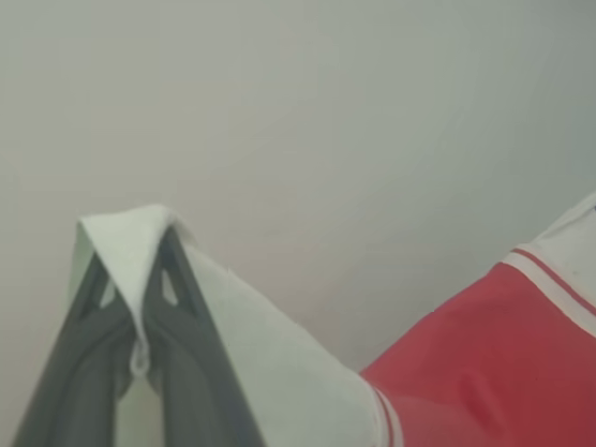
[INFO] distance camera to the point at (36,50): 12.4 in
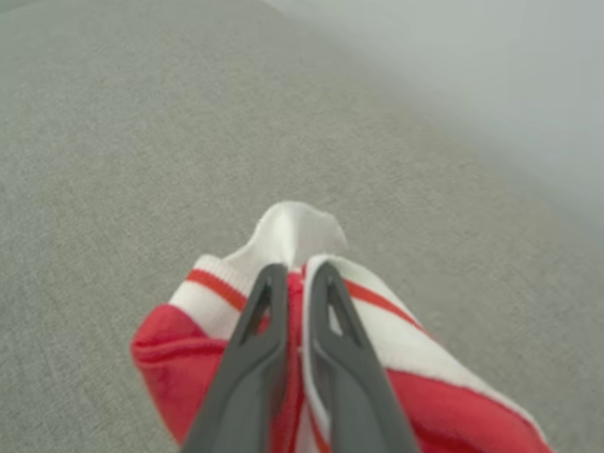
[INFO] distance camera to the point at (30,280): 10.6 in
